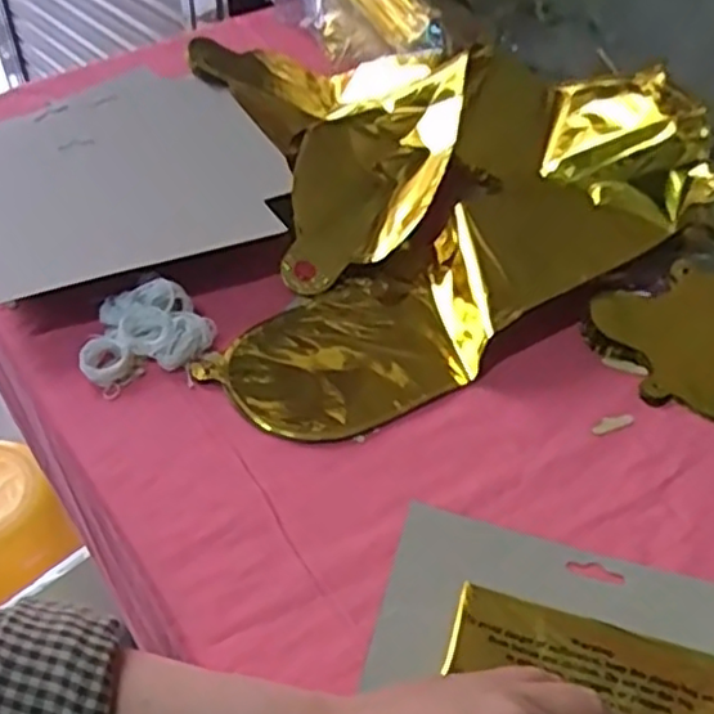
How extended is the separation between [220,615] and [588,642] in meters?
0.17

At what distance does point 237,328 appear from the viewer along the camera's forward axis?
0.50 metres

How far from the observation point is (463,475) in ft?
1.45

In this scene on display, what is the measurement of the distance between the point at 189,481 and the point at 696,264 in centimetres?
35.7

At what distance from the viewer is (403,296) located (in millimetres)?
546

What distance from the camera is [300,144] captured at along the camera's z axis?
0.59 m

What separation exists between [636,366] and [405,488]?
0.18 m

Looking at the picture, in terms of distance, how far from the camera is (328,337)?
20.12 inches

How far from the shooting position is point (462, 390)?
48.9 centimetres

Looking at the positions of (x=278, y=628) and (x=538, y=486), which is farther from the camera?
(x=538, y=486)

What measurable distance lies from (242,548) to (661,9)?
0.59 metres

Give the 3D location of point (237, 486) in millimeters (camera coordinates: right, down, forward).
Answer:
(-64, 70, 409)

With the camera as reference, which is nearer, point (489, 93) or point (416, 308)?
point (416, 308)

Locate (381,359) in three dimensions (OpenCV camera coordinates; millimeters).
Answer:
(13, 4, 501)

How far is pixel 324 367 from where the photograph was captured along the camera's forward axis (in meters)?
0.49

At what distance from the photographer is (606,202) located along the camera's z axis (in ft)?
1.86

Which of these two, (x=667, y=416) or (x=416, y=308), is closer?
(x=667, y=416)

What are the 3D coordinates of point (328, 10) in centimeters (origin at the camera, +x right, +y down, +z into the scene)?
(-2.9, -27.8, 70.5)

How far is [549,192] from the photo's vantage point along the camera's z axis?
58.3 cm

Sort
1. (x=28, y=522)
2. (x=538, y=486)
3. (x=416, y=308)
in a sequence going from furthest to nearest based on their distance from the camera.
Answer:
(x=28, y=522), (x=416, y=308), (x=538, y=486)

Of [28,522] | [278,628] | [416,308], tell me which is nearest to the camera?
[278,628]

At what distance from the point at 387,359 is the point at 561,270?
0.13 meters

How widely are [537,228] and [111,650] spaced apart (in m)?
0.40
